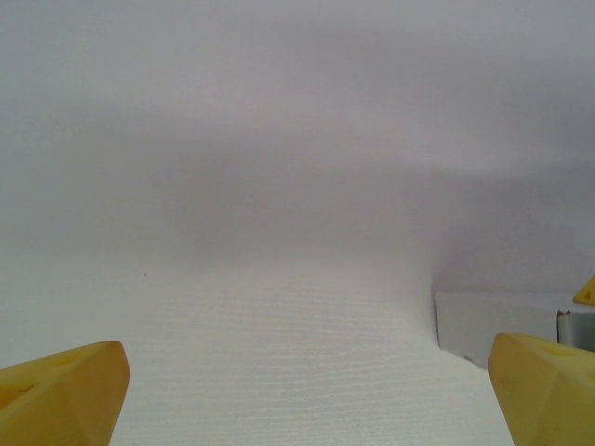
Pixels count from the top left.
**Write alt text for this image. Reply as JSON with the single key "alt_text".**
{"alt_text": "Wrist camera view of a plain pale surface with yellow gripper tips at the lower corners and a light box-like object at the right"}

**Give me the range from the camera to the spot at column 91, row 203. Tell me briefly.**
Approximately 23.4 centimetres.

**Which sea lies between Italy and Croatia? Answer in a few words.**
The Adriatic Sea

**Can you tell me whether the spot at column 546, row 193 or the spot at column 231, row 249 is closer to the camera? Tell me briefly.**
I'd say the spot at column 231, row 249.

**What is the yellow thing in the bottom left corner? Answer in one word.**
Finger

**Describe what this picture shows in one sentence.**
Two yellow gripper fingers reach in from the lower corners over a mostly bare, pale surface, with a whitish box-like object and a bit of grey and yellow at the right edge.

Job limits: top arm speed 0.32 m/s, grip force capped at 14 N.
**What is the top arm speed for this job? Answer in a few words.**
0.32 m/s

**Check whether the distance from the camera to the box near column 492, row 321 is below 30 centimetres. Write 1 for yes and 0 for no.**
1

**I want the depth gap: how far behind the spot at column 520, row 382 is the spot at column 254, row 190? Tell me briefly.**
It's 18.0 centimetres deeper.

